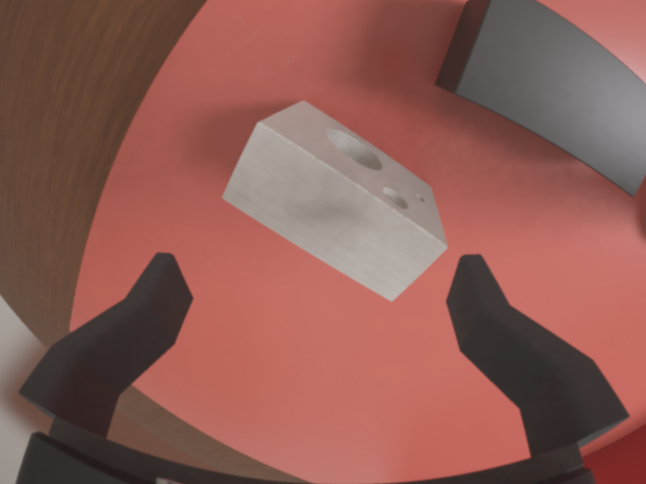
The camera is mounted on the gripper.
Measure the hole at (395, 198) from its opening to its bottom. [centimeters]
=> 0.3
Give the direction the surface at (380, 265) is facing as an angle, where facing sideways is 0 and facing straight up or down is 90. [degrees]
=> 90
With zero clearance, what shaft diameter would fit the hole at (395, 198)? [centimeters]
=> 1.5
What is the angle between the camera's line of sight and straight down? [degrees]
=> 35
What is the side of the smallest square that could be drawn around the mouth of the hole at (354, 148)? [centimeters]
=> 3.6
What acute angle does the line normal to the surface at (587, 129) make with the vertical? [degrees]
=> 0
